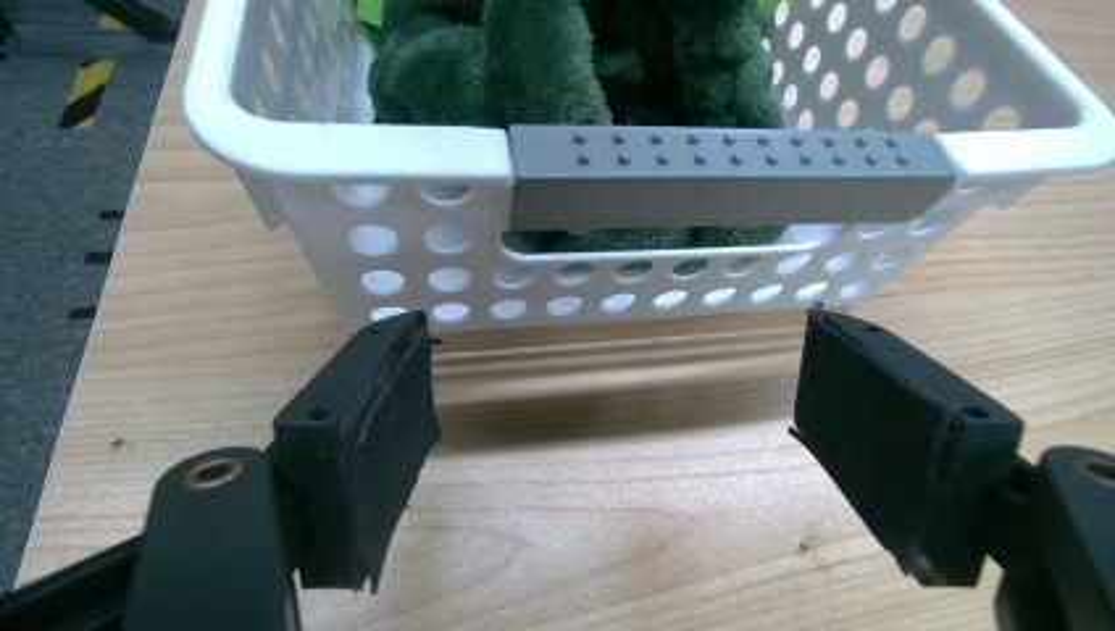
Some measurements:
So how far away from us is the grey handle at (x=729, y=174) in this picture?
9cm.
